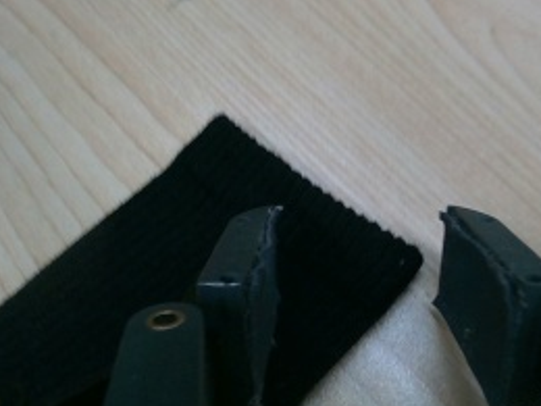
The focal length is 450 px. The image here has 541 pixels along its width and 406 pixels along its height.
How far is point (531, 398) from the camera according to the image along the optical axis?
0.222ft

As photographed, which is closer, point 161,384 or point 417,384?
point 161,384

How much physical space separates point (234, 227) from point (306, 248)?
18 mm

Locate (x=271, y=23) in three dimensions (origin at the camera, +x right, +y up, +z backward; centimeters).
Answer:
(0.1, 6.4, -16.4)

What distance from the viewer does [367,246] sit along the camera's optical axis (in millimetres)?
100

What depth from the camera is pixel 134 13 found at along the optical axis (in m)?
0.179

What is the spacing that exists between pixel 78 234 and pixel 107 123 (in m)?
0.039

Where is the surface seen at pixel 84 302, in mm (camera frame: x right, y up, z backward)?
(-39, -21, -100)

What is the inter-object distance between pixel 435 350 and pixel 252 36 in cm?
12.0

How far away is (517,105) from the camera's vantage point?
129 millimetres

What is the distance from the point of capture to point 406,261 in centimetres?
10.3

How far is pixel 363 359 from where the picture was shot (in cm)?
10.4

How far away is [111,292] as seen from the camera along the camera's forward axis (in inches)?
3.95

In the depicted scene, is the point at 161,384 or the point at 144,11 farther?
the point at 144,11

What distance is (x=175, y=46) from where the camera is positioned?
0.544 ft

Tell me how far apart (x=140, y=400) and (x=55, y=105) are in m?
0.133

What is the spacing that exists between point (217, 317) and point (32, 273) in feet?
0.272

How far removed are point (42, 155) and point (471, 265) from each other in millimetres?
133

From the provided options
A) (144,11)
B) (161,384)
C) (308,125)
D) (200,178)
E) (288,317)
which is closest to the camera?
(161,384)

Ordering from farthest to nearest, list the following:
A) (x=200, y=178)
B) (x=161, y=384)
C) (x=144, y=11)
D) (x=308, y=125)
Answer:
(x=144, y=11)
(x=308, y=125)
(x=200, y=178)
(x=161, y=384)

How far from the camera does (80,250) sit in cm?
12.9

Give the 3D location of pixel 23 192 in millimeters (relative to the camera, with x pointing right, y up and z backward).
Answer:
(-74, 3, -146)
